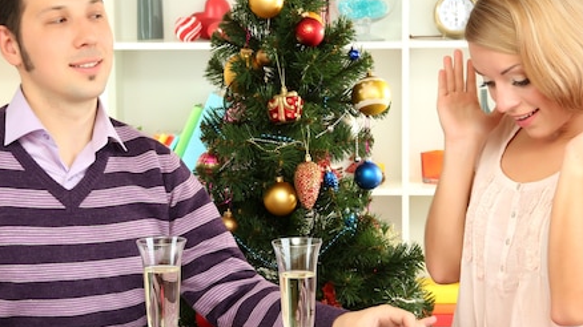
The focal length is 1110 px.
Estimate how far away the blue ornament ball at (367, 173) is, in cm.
249.2
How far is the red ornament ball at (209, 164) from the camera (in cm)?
247.9
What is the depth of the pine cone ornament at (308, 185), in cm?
236.5
